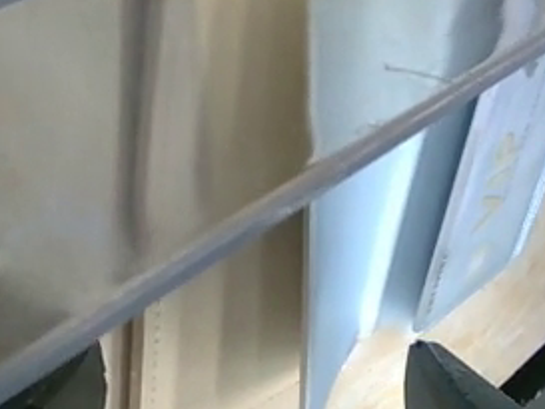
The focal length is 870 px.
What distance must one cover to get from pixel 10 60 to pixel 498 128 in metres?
0.131

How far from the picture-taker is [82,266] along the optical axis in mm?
138

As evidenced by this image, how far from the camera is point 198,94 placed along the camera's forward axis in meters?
0.138

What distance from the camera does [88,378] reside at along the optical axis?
5.29 inches

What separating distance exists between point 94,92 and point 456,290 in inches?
5.81

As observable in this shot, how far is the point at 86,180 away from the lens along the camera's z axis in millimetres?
130

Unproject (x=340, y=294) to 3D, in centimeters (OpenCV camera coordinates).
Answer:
(1.5, 2.1, 19.7)

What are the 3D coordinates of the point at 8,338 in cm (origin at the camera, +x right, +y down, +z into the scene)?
(-4.1, 2.1, 13.3)

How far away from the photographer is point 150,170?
0.139 metres

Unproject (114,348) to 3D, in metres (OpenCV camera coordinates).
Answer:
(-0.029, 0.026, 0.155)

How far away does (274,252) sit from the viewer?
7.08 inches

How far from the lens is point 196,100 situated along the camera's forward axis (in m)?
0.139

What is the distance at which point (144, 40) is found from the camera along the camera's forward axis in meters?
0.126

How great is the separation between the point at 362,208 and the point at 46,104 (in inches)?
3.26

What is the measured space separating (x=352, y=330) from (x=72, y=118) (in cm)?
11.3

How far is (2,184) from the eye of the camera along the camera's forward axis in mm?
119
